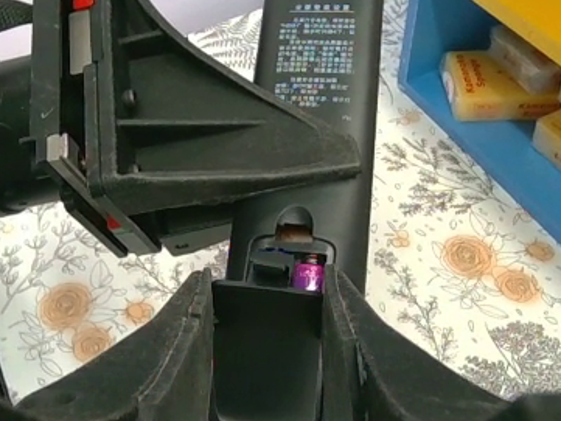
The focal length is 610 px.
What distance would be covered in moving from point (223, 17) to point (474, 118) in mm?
320

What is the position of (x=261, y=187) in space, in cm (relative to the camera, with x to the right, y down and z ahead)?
(-0.6, -0.8, 19.8)

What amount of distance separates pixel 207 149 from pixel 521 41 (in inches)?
15.93

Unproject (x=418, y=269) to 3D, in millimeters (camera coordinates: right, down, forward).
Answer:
(103, 44, 457)

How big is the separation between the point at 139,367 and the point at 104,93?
0.428ft

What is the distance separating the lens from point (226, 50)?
0.637 metres

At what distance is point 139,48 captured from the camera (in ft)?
0.706

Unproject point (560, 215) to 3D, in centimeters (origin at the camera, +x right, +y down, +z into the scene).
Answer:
(21.6, 0.4, 47.1)

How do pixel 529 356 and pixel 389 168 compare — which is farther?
pixel 389 168

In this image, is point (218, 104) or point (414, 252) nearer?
point (218, 104)

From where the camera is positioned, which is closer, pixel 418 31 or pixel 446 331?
pixel 446 331

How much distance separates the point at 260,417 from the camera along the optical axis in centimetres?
16.3

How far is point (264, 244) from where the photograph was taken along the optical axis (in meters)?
0.193

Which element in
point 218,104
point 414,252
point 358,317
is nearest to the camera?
point 358,317

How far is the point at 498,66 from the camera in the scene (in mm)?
538

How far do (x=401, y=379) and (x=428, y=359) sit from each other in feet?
0.034

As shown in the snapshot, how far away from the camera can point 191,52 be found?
21.2 centimetres

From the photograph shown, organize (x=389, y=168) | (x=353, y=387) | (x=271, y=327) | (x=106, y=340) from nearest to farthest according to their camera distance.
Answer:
(x=353, y=387)
(x=271, y=327)
(x=106, y=340)
(x=389, y=168)

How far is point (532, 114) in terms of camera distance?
1.739 ft

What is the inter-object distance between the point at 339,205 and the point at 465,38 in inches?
16.85

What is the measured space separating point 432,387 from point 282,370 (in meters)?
0.081

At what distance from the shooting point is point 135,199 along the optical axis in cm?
19.2

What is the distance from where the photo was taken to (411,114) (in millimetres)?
564
